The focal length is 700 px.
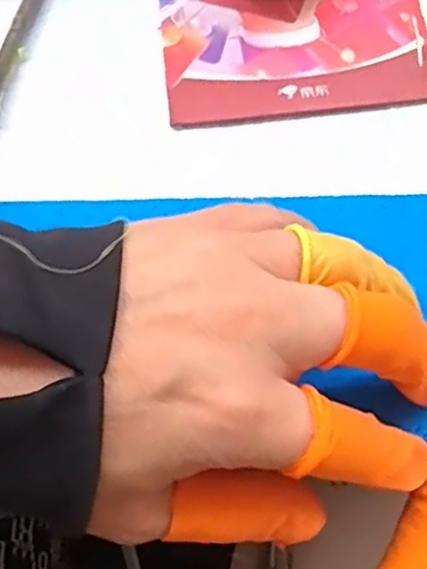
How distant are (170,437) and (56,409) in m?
0.024

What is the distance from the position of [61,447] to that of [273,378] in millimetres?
48

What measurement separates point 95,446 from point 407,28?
0.610 feet

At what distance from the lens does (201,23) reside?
0.255 metres

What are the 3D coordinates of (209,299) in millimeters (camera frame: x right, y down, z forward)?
(-1, 4, 157)

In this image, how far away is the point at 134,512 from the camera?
0.163 m

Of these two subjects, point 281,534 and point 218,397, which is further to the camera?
point 281,534

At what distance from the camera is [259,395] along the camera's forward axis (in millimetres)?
150

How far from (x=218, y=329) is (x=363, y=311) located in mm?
34

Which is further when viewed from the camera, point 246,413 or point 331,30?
point 331,30

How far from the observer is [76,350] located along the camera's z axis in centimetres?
14.8

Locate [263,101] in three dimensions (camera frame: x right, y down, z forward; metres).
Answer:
(0.018, -0.063, 0.243)

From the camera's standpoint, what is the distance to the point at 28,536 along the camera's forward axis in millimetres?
360

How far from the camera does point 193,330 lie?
15.2 cm

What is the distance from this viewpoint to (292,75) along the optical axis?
245mm

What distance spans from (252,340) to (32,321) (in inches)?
1.86

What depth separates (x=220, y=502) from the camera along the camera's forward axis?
0.174m

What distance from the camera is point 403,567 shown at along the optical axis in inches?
7.26

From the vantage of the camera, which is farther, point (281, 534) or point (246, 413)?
point (281, 534)

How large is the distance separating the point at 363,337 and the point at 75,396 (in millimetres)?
65

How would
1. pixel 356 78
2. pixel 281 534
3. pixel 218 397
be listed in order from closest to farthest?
pixel 218 397 → pixel 281 534 → pixel 356 78

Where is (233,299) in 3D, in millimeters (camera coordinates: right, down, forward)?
(5, 4, 157)

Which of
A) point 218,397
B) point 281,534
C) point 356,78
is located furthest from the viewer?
point 356,78
